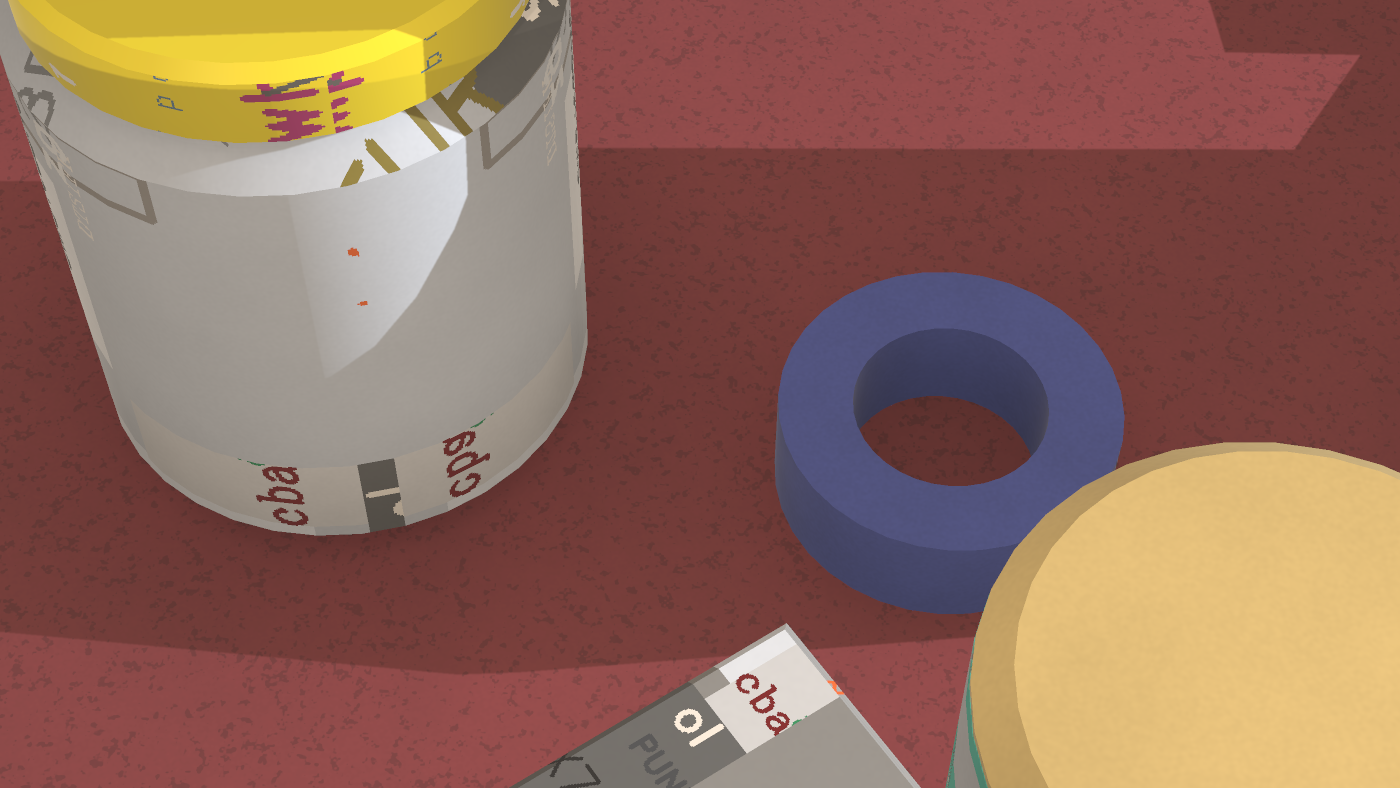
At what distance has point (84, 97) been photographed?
12.53 inches

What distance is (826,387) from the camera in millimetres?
387

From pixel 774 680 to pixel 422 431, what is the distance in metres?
0.18

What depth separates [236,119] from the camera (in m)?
0.31

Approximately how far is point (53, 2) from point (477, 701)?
0.421ft

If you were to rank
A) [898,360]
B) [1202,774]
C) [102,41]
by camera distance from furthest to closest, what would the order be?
1. [898,360]
2. [102,41]
3. [1202,774]

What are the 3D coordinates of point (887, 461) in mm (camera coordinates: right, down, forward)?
(32, 11, 402)

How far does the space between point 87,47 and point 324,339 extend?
0.06 metres

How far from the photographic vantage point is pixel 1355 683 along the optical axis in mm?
237

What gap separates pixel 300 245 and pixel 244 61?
31 millimetres

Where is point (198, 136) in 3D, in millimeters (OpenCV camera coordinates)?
(-67, -34, 314)

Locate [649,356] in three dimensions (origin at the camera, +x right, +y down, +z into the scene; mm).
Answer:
(-9, -7, 415)

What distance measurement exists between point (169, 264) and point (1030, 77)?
19.0 centimetres

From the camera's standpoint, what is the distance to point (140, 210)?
1.069ft

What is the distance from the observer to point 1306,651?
239 mm

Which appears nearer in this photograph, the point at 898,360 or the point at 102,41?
the point at 102,41

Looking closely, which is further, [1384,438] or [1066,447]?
[1384,438]

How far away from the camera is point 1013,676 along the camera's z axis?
237 millimetres

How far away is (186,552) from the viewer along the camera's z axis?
15.35 inches

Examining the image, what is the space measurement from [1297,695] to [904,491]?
14.2 cm

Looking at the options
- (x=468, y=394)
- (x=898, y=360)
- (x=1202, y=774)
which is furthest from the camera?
(x=898, y=360)

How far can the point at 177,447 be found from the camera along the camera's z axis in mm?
377
